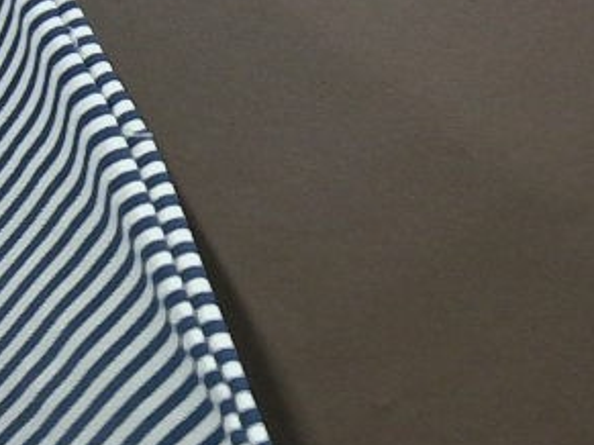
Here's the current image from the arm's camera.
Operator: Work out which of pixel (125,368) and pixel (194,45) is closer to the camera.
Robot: pixel (125,368)
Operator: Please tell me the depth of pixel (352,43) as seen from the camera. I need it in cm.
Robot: approx. 25.3 cm
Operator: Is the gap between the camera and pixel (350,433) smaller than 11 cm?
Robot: no
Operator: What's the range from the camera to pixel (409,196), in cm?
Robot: approx. 24.7 cm
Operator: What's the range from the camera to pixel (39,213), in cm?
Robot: approx. 24.3 cm
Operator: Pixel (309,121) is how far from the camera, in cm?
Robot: approx. 25.4 cm
